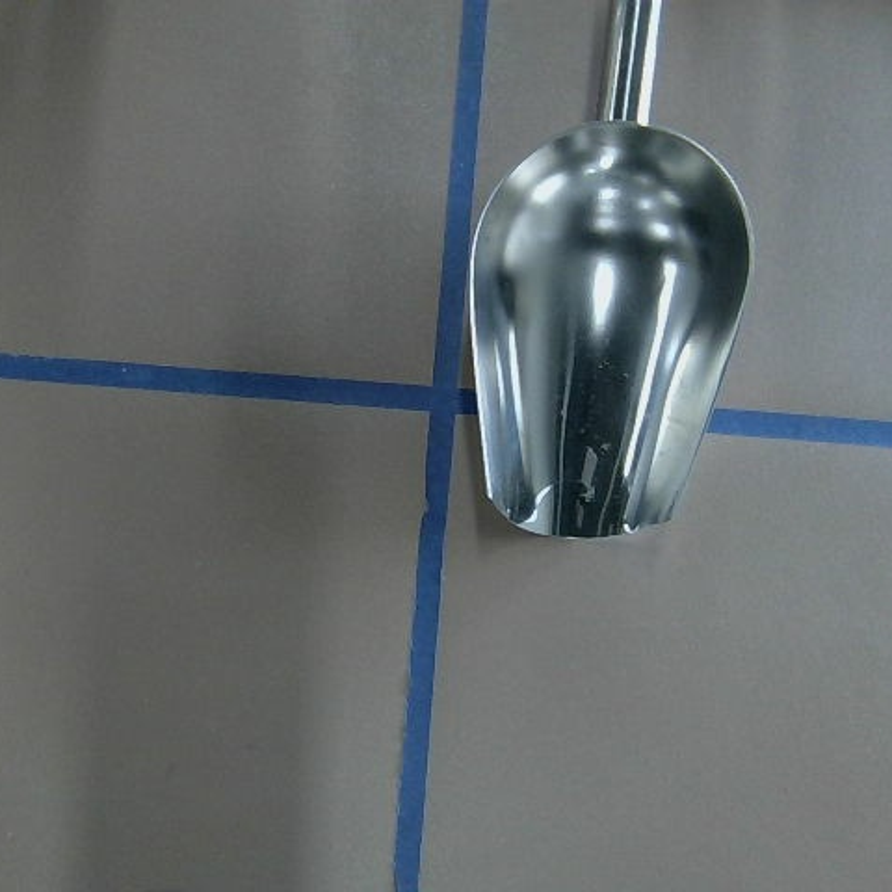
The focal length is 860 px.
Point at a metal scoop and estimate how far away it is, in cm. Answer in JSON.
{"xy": [610, 246], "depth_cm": 30.6}
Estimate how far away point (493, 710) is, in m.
0.329
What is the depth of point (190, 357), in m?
0.339
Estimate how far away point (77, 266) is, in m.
0.342
